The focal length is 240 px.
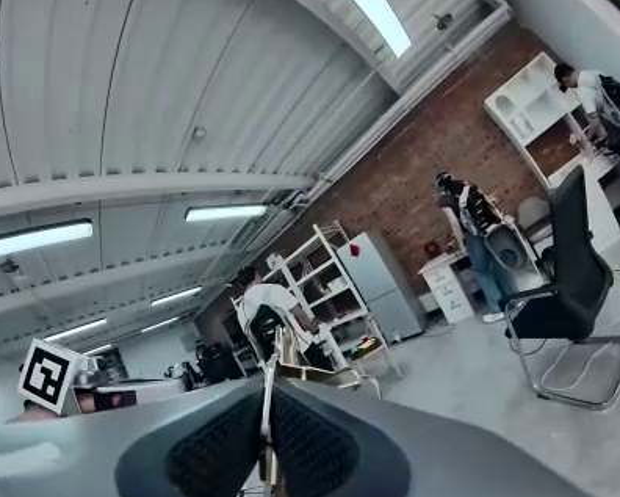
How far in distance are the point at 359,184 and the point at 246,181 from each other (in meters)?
1.722

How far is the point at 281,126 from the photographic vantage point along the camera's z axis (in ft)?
8.145

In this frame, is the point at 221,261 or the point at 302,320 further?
the point at 221,261

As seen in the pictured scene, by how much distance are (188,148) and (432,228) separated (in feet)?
10.113

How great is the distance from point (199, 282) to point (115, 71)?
4508 millimetres

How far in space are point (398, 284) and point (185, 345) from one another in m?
4.887

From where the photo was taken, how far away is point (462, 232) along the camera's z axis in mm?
2150

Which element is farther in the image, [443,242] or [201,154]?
[443,242]

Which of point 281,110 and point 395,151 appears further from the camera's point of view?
point 395,151

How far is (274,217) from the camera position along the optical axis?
3904mm

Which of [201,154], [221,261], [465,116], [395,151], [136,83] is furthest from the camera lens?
[221,261]

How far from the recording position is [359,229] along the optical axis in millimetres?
3720

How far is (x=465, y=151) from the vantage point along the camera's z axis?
2.668 metres

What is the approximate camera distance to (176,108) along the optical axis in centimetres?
155.0

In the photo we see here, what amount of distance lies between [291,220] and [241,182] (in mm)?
1706

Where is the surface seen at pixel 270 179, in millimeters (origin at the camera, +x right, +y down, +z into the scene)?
(-530, -952, 3148)

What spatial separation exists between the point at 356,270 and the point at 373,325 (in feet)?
3.516

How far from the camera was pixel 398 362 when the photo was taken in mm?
2439

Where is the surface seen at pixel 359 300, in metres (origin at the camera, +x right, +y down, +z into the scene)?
(0.676, 0.691, 3.163)

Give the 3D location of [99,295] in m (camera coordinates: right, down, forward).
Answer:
(-3.698, 0.811, 3.126)

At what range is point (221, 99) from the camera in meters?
1.742

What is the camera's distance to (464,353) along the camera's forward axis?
1865 mm

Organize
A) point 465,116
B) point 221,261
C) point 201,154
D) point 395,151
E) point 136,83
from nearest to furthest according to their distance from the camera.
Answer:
point 136,83, point 201,154, point 465,116, point 395,151, point 221,261
